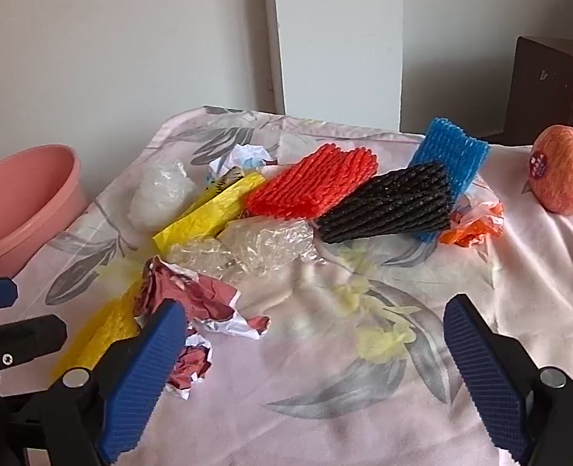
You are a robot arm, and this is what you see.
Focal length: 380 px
So is the apple at x=570, y=178 further from the camera than 400 millimetres, would you say?
Nope
So is pixel x=174, y=46 further from the camera than 1000 millimetres, would you say?
Nope
So is pixel x=563, y=303 further from the camera than 100 millimetres, would you say?
Yep
